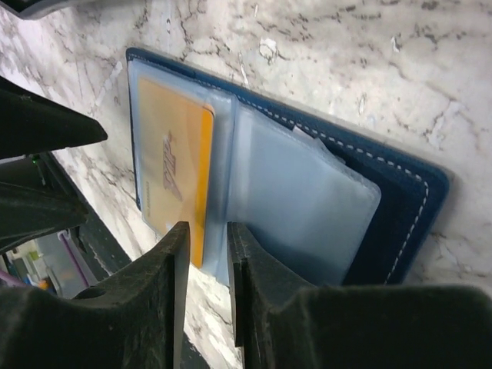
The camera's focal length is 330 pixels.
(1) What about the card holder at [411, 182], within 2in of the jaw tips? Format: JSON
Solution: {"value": false}
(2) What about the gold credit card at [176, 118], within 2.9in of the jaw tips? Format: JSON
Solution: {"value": true}
